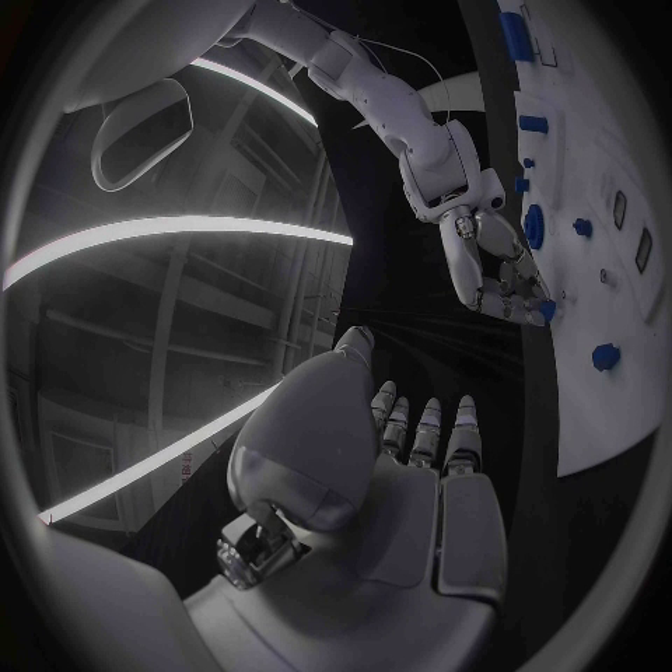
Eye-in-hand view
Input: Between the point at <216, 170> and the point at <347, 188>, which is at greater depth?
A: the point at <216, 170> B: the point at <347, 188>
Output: A
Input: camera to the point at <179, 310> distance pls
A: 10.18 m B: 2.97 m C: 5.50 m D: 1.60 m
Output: D
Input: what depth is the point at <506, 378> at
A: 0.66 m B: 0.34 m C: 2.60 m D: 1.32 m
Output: A
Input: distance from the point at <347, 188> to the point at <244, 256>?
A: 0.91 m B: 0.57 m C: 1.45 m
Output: C
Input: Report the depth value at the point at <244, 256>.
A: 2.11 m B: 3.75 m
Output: A
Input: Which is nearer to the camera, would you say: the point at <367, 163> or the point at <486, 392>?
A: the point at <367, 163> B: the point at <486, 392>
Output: B
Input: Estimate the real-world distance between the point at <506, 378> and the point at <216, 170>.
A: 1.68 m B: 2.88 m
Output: B
